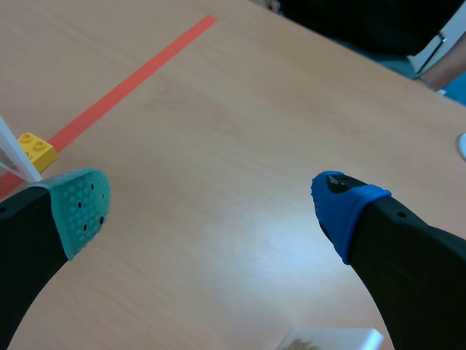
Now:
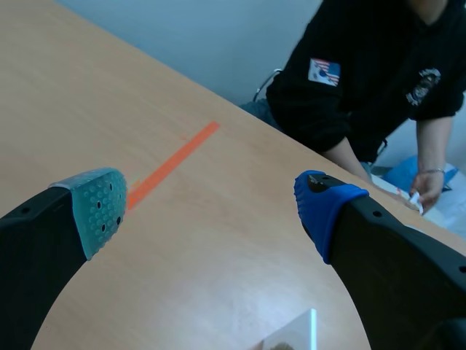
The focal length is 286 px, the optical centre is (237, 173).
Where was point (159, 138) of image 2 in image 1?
[139, 37]
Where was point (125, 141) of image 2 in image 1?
[97, 43]
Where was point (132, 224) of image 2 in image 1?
[100, 134]
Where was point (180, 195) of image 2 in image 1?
[162, 99]
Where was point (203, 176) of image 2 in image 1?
[193, 77]
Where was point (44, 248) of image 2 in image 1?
on the gripper
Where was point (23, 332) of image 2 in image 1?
on the gripper
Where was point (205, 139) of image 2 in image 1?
[198, 36]
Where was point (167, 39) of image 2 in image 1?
out of view
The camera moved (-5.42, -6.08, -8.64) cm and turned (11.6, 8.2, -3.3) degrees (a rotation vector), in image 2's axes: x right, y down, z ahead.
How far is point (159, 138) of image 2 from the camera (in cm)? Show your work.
In image 1: (139, 37)
Lens distortion: small
With the camera's turn undone = (139, 37) rotated by (-11.6, -8.2, 3.3) degrees = (106, 91)
Disparity in x = 106 - 159 = -53 px
Pixels from centre = 106 - 237 = -131 px
Depth = (focal length * move right - pixels from centre * move ahead) / disparity = (286 * (-5.42) - (-131) * (-8.64)) / (-53) = (-1550.12 - 1131.84) / (-53) = -2681.96 / (-53) = 50.6 cm
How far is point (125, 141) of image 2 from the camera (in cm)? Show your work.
In image 1: (97, 43)
Lens distortion: small
With the camera's turn undone = (97, 43) rotated by (-11.6, -8.2, 3.3) degrees = (61, 92)
Disparity in x = 61 - 125 = -64 px
Pixels from centre = 61 - 237 = -176 px
Depth = (focal length * move right - pixels from centre * move ahead) / disparity = (286 * (-5.42) - (-176) * (-8.64)) / (-64) = (-1550.12 - 1520.64) / (-64) = -3070.76 / (-64) = 48.0 cm
